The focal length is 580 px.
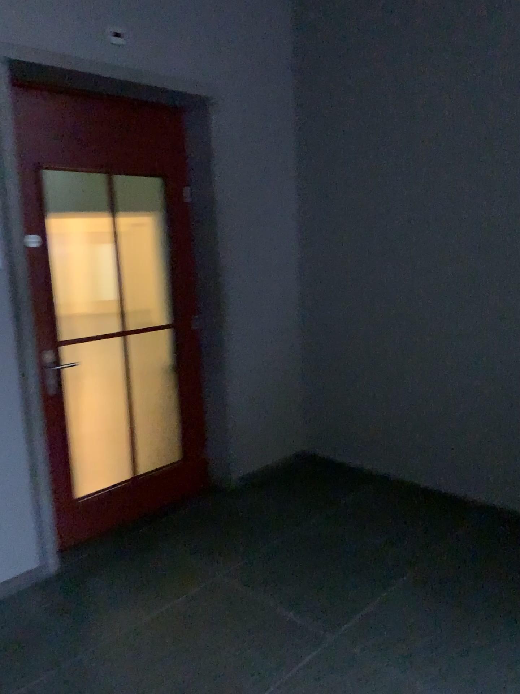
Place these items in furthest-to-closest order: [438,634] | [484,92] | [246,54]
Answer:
[246,54] → [484,92] → [438,634]

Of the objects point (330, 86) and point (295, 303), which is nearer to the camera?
point (330, 86)

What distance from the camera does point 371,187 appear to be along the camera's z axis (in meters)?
3.48

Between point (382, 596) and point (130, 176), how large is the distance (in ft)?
8.13

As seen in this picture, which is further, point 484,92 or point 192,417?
point 192,417

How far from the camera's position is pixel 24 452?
2.69m

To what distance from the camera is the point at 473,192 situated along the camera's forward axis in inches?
120

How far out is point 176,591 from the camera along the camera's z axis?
8.67 ft

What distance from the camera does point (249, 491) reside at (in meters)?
3.70

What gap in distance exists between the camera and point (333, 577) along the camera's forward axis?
2.71 m

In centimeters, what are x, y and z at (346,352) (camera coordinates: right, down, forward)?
(58, 9, 378)

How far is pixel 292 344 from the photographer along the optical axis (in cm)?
407

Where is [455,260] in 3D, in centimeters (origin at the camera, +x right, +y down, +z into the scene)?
(108, -43, 317)

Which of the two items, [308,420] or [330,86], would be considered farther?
[308,420]

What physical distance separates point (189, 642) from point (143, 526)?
1061mm

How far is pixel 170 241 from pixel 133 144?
589 mm

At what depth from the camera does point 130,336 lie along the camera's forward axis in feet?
10.8

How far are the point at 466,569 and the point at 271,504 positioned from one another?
1.19 m

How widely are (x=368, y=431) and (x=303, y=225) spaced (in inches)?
56.5

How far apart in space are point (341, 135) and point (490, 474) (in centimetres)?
218

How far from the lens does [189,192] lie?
344 cm

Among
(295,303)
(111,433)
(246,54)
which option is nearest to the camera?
(111,433)

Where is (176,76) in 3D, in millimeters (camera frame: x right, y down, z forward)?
(-453, -1438, 3148)
